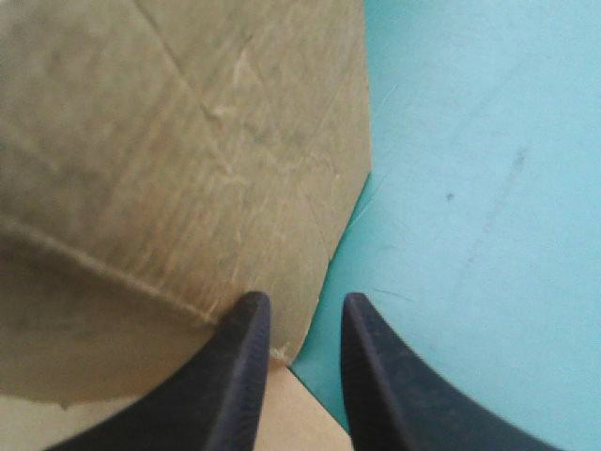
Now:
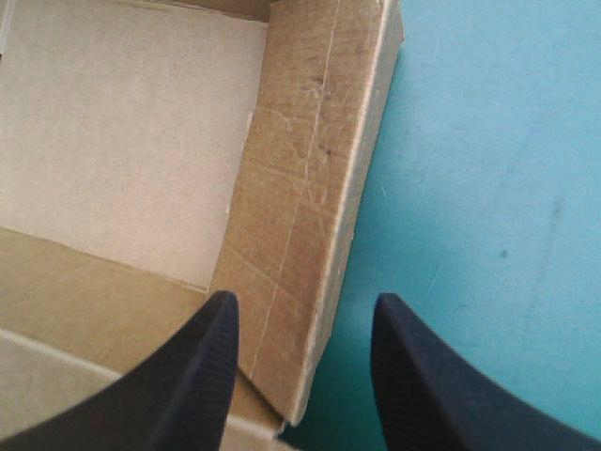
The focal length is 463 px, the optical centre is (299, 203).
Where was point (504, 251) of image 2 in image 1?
[450, 194]
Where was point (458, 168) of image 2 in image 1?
[418, 102]
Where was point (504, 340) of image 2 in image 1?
[429, 296]
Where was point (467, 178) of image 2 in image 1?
[425, 112]
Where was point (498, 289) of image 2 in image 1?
[434, 235]
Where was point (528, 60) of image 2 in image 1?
[511, 15]
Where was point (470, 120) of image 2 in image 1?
[440, 59]
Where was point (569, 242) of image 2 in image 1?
[527, 197]
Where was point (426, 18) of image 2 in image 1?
out of view
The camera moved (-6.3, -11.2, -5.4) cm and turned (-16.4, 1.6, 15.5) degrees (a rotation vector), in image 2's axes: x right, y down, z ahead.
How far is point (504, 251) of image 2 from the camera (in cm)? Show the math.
Match in image 1: (450, 194)
Lens distortion: small
Without the rotation = (450, 194) rotated by (16.4, -1.6, -15.5) degrees = (418, 18)
Shift in y = 18 − 251 = -233 px
Pixels from centre = 18 − 203 = -185 px
Depth = (focal length × move down − pixels from centre × move ahead) ÷ shift = (463 × (-11.2) − (-185) × (-5.4)) ÷ (-233) = (-5185.6 − 999) ÷ (-233) = -6184.6 ÷ (-233) = 26.5 cm
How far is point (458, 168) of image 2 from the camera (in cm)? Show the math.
Match in image 1: (418, 102)
Lens distortion: small
Without the rotation = (418, 102) rotated by (16.4, -1.6, -15.5) degrees = (364, -79)
Shift in y = -79 − 168 = -247 px
Pixels from centre = -79 − 203 = -282 px
Depth = (focal length × move down − pixels from centre × move ahead) ÷ shift = (463 × (-11.2) − (-282) × (-5.4)) ÷ (-247) = (-5185.6 − 1522.8) ÷ (-247) = -6708.4 ÷ (-247) = 27.2 cm
